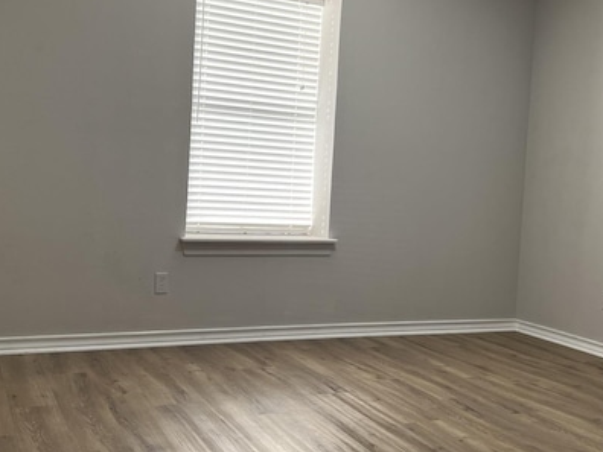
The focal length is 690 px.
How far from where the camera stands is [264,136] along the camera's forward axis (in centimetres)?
429

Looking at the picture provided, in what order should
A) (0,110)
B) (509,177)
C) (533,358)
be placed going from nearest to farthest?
1. (0,110)
2. (533,358)
3. (509,177)

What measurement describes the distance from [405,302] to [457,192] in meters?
0.85

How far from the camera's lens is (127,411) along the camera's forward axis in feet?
9.41

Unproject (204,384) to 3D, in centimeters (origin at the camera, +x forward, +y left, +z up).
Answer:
(330, 46, -75)

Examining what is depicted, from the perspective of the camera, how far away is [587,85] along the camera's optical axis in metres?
4.56

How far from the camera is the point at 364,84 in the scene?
4.43 metres

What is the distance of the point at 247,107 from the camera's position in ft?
13.8

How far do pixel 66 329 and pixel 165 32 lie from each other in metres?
1.73

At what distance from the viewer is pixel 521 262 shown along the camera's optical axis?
506cm

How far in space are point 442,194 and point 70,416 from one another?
9.56ft

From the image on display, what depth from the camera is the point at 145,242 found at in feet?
12.8

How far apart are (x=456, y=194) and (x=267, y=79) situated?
1.57 metres

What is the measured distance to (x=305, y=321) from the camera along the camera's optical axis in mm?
4378

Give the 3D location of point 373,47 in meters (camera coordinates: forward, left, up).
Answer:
(4.44, -0.47, 1.17)

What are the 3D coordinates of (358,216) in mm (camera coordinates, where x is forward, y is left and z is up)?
(4495, -374, 62)

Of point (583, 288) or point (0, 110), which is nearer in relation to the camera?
point (0, 110)

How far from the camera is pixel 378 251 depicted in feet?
15.0

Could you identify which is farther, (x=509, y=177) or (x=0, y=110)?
(x=509, y=177)

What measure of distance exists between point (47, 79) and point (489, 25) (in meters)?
3.01

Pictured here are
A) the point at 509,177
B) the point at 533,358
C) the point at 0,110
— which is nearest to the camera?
the point at 0,110

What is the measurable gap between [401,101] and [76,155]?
2120 millimetres

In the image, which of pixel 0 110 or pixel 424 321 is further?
pixel 424 321
